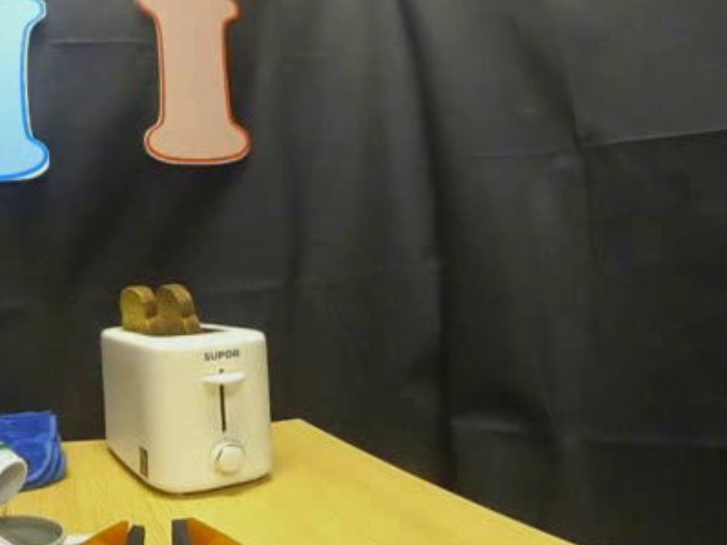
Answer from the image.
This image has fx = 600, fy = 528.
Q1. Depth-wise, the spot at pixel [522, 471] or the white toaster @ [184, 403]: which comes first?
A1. The white toaster @ [184, 403] is nearer the lens.

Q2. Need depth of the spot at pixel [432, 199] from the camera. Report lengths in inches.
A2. Maybe 30.9 inches.

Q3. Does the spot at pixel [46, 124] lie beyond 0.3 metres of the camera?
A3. yes

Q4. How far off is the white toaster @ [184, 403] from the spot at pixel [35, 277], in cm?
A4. Around 31.9 centimetres, point to point.

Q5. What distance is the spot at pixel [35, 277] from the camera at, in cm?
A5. Around 62.5 centimetres.

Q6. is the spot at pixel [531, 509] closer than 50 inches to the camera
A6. yes

